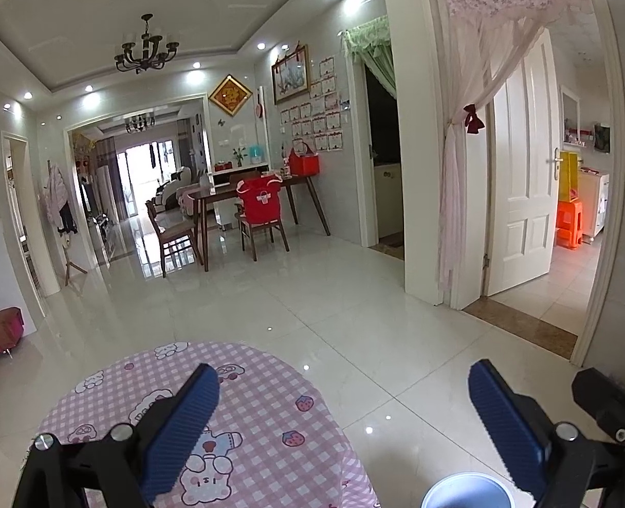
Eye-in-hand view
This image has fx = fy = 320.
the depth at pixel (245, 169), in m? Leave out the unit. 4.400
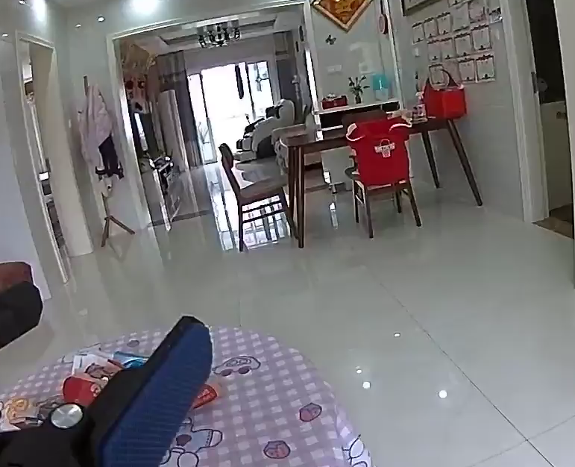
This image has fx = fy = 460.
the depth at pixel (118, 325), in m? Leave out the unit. 2.539
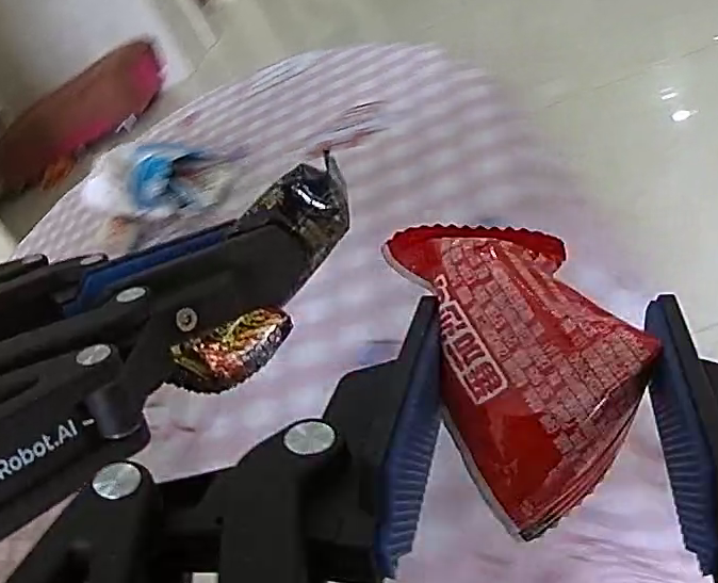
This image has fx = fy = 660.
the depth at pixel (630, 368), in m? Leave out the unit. 0.101
